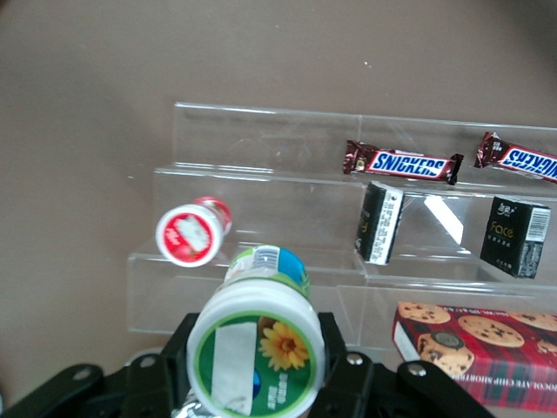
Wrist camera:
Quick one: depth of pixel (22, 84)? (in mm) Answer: 439
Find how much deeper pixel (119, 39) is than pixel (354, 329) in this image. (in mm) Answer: 94
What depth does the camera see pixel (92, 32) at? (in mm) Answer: 428
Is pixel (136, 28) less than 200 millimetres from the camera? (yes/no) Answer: No.
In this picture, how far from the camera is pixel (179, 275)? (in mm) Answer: 322
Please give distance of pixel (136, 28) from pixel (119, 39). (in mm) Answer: 26
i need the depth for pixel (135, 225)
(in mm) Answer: 469
